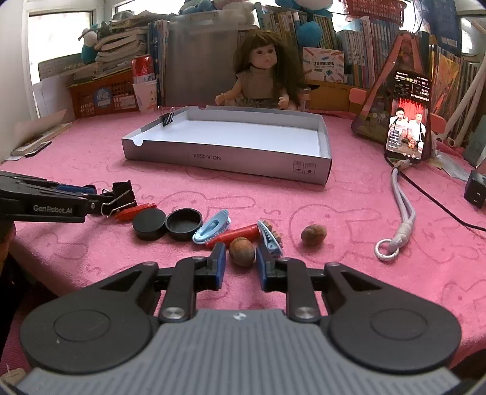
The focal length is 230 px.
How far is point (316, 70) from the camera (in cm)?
53.9
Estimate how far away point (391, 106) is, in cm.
32.6
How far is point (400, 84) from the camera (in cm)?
30.1
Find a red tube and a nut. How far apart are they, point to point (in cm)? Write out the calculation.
Red tube: pixel (232, 236), depth ≈ 18.3 cm
Nut: pixel (242, 247), depth ≈ 16.4 cm
Gap across the image ≈ 0.9 cm
Depth gap = 18.3 - 16.4 = 1.9 cm
Straight-line distance = √(gap across the image² + depth gap²) = √(0.9² + 1.9²) = 2.1 cm
